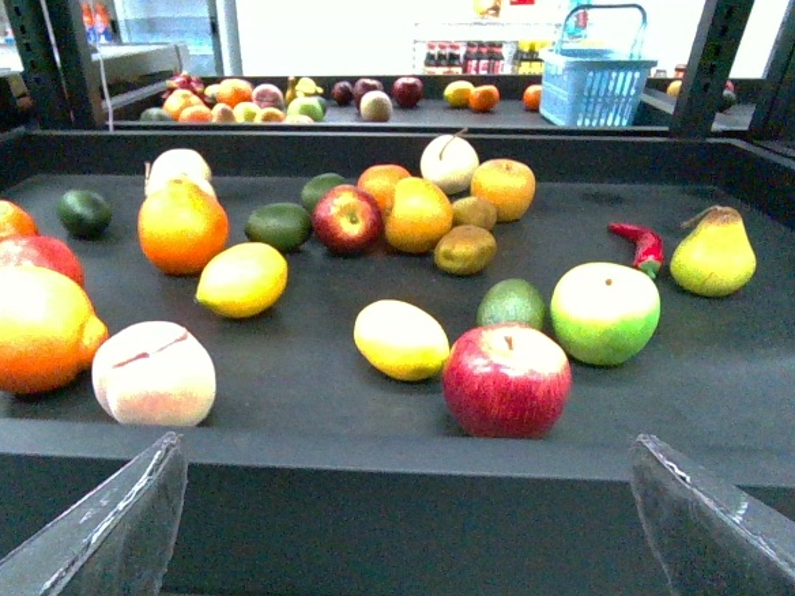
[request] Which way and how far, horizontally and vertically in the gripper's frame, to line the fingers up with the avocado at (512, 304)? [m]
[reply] The alignment correction needed for the avocado at (512, 304) in the gripper frame is 0.123m right and 0.143m down.
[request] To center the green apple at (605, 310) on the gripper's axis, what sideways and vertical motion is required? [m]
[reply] It's 0.185m right and 0.129m down in the gripper's frame.
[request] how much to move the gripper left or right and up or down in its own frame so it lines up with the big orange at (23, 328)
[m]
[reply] Aligning the claw with the big orange at (23, 328) in the gripper's frame takes 0.241m left and 0.114m down.
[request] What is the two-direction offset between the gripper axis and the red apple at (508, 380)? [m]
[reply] To line the gripper up with the red apple at (508, 380) in its own frame, it should move 0.081m right and 0.119m down.
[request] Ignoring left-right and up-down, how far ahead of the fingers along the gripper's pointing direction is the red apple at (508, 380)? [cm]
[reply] Close to 19.4cm.
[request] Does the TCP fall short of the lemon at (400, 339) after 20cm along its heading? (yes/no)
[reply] yes
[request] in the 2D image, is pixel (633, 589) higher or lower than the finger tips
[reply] Pixel (633, 589) is lower in the 2D image.
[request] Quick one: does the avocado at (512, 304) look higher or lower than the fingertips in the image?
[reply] In the image, the avocado at (512, 304) appears higher than the fingertips.
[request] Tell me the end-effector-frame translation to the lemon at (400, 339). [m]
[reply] In gripper coordinates, the offset from the fingertips to the lemon at (400, 339) is 0.023m right, 0.141m down and 0.280m forward.
